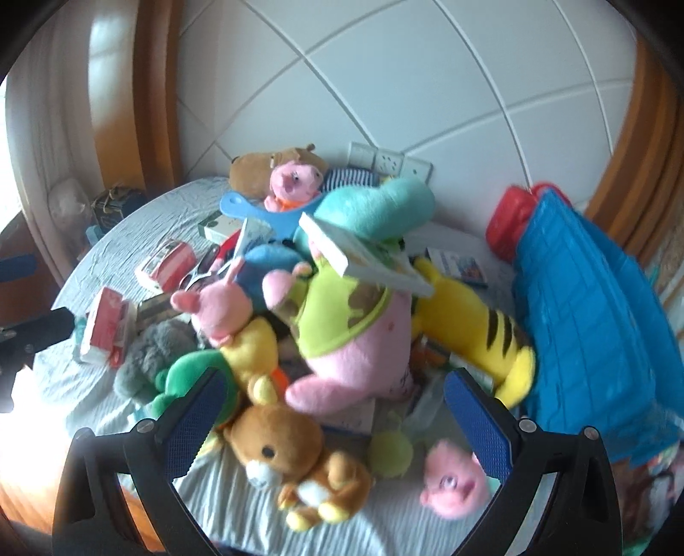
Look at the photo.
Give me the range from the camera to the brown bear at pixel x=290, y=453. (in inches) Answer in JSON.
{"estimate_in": 9.1}
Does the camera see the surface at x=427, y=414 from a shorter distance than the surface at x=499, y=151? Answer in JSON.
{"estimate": true}
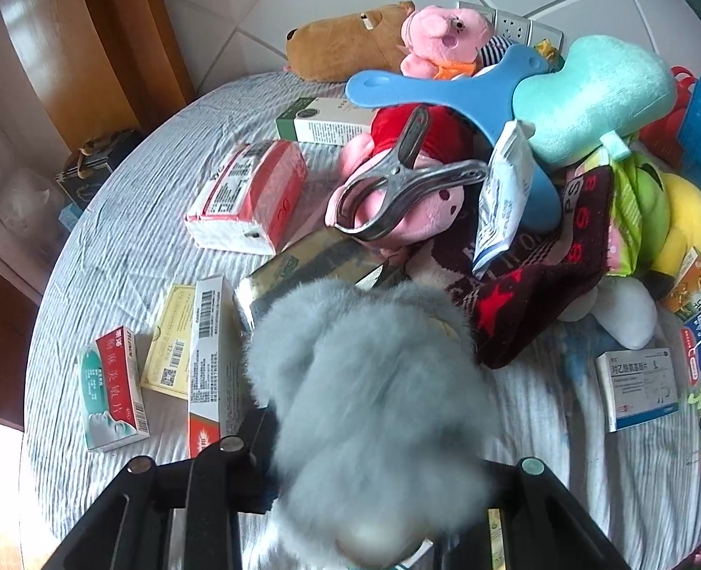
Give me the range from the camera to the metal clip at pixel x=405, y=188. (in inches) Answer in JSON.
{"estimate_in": 7.4}
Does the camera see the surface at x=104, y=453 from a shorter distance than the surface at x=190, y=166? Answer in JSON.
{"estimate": true}
